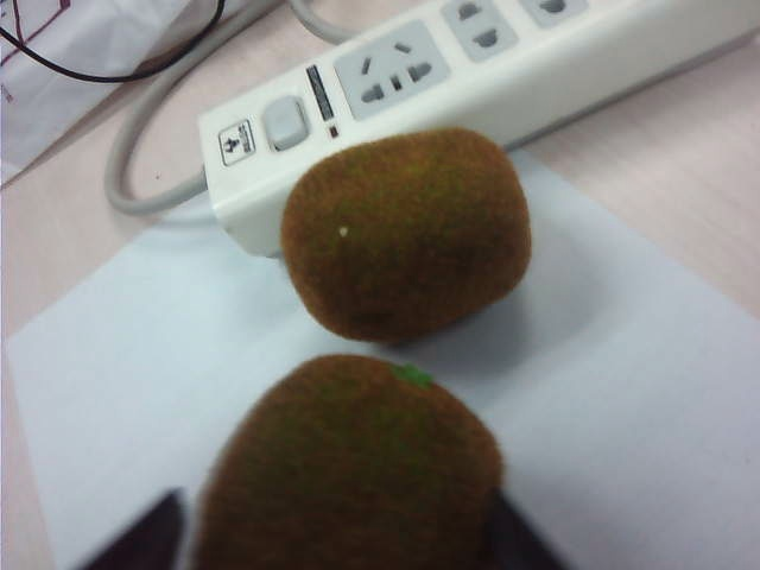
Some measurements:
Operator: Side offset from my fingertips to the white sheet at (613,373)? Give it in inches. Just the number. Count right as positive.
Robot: 2.8
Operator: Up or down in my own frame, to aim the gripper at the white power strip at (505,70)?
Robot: up
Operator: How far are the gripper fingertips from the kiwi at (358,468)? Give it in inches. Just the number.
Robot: 0.4
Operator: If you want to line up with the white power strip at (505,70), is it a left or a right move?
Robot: right
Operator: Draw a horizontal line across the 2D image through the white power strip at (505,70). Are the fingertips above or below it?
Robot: below
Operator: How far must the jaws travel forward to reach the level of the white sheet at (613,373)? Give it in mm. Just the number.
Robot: 53
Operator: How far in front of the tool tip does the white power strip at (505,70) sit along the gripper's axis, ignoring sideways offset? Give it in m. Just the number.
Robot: 0.115
